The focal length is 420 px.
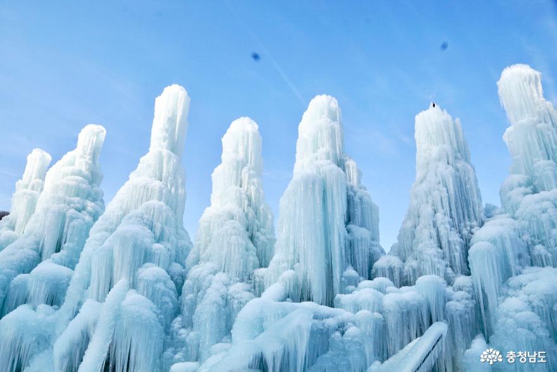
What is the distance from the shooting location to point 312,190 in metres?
15.6

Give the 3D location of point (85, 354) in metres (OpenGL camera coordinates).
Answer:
(-6.36, -5.55, -13.92)

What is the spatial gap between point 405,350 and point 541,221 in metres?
6.27

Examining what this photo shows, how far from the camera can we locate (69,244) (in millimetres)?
19547

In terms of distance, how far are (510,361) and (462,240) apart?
4411mm

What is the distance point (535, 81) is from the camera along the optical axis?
17.2 meters

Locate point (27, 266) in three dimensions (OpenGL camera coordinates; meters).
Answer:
(-11.37, -3.63, -19.19)

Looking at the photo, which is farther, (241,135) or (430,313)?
(241,135)

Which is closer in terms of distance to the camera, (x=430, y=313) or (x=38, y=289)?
(x=430, y=313)

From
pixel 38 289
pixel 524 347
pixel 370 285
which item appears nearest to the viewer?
pixel 524 347

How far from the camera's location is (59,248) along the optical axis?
65.8 feet

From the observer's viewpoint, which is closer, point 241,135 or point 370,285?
point 370,285

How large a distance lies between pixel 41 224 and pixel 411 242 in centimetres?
1688

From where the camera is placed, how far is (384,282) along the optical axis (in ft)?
47.1

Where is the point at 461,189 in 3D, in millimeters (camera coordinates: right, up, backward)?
(6922, -132, -15992)

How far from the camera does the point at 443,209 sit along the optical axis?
15594 mm

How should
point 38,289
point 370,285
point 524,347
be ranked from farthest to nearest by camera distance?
point 38,289 > point 370,285 > point 524,347

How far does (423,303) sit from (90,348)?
10.8 m

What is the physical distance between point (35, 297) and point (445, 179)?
17.0 meters

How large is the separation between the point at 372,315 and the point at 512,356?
12.8 feet

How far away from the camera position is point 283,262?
15.2 m

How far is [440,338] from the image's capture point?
12.9 meters

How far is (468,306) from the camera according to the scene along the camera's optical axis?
13.5m
